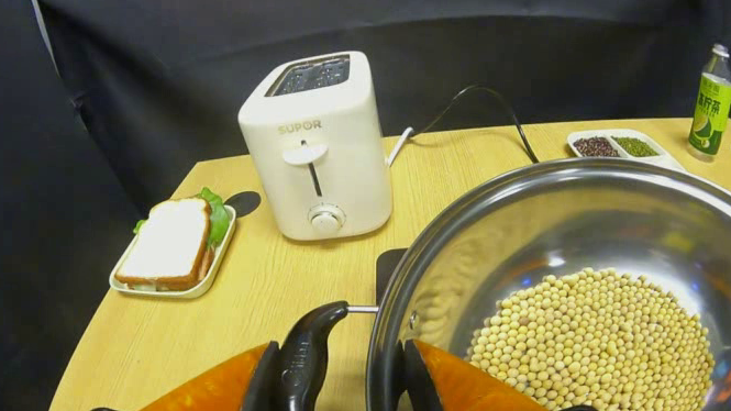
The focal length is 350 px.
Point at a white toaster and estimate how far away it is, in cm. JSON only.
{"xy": [308, 118], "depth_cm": 25.5}
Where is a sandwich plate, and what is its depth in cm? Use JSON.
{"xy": [196, 290], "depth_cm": 28.2}
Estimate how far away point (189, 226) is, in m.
0.323
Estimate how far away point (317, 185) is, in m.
0.293
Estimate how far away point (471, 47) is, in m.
0.487
